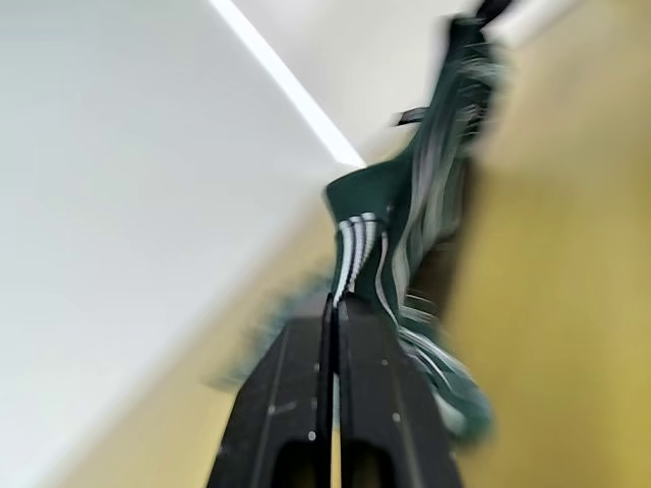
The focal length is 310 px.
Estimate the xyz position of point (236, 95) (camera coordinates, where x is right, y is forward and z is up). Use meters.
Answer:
(-0.234, 0.775, 0.427)

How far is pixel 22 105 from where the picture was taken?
55.3cm

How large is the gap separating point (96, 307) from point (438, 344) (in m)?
0.66

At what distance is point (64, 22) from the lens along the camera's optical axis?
59.9 centimetres

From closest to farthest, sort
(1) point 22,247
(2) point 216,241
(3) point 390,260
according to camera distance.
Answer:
(3) point 390,260
(1) point 22,247
(2) point 216,241

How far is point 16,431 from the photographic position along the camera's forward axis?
1.650 ft

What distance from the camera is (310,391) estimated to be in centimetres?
6.0

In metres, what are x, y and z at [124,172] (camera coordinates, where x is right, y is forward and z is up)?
(-0.418, 0.630, 0.189)

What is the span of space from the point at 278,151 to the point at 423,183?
2.530 ft

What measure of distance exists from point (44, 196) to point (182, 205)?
0.757 feet

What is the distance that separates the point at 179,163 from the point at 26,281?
0.35 meters

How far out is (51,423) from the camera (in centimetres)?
53.1

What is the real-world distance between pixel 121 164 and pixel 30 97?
18.4cm

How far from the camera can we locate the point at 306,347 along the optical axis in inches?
2.77

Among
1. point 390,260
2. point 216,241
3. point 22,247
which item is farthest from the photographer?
point 216,241

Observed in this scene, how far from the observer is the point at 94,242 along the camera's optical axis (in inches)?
23.24

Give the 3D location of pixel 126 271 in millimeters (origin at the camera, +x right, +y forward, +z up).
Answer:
(-403, 613, -14)

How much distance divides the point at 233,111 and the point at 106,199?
0.36 m

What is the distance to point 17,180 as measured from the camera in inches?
21.23

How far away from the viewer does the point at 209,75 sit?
0.74 metres

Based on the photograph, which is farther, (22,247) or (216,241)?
(216,241)
